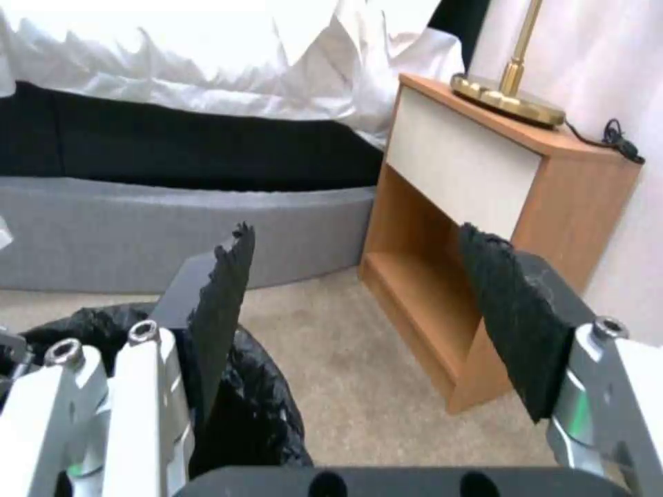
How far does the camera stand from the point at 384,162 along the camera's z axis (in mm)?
863

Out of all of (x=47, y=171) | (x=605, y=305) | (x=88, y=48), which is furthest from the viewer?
(x=605, y=305)

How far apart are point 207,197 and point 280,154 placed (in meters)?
0.180

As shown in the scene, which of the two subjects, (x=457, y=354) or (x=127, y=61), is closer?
(x=127, y=61)

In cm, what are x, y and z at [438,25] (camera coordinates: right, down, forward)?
(31.6, -49.2, 99.4)

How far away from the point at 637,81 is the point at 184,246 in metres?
0.970

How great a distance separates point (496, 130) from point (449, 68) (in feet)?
1.525

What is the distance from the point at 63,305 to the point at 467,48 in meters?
1.135

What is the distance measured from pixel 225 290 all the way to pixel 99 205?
0.675m

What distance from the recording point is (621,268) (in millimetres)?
702

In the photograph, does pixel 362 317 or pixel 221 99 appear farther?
pixel 362 317

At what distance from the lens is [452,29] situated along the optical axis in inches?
39.26

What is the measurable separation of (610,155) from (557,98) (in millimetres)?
267

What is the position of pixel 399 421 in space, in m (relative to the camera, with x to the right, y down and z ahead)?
(0.133, 0.259, 0.661)

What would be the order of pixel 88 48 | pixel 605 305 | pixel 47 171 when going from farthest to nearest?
pixel 605 305
pixel 47 171
pixel 88 48

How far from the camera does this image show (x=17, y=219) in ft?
2.019

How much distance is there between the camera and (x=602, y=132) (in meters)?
0.731

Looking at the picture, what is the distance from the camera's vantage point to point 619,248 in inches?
27.79

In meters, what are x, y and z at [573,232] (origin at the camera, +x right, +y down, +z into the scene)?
(0.461, -0.019, 0.638)

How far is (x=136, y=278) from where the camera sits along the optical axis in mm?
715

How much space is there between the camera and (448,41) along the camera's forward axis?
96.9 centimetres

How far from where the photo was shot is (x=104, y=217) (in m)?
0.652
